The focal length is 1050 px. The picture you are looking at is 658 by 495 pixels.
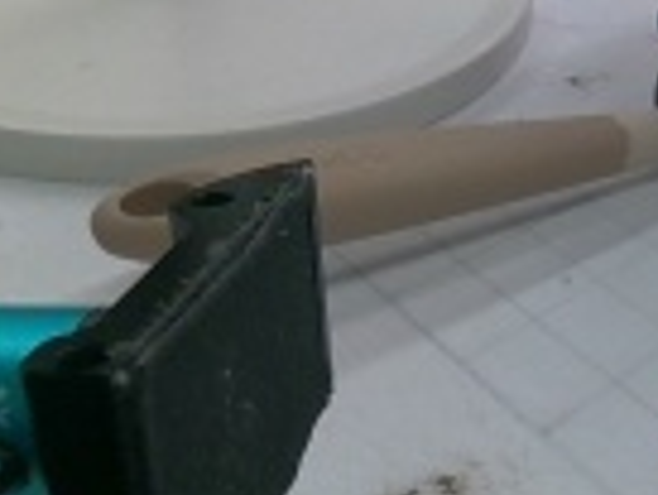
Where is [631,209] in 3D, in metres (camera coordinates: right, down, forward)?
(0.074, -0.009, 0.248)

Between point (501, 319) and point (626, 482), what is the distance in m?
0.048

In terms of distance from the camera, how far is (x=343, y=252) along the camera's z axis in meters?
0.241

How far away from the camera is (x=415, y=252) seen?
0.239 meters

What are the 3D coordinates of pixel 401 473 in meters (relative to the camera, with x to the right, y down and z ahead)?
(0.014, 0.040, 0.191)

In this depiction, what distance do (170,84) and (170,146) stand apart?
2.5cm

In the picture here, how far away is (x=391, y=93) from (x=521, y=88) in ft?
0.147

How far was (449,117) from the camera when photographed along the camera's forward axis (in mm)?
284

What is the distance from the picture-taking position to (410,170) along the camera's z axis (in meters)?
0.221

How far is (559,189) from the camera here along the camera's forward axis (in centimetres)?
24.2

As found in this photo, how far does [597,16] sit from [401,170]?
0.142 meters

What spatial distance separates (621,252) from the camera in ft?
0.772

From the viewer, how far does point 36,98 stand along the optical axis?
0.898 ft

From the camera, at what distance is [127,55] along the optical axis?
290 millimetres

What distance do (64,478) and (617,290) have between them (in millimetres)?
174

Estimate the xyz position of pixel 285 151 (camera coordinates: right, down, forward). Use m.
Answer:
(-0.009, -0.023, 0.258)

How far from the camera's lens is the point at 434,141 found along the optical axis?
0.226 meters
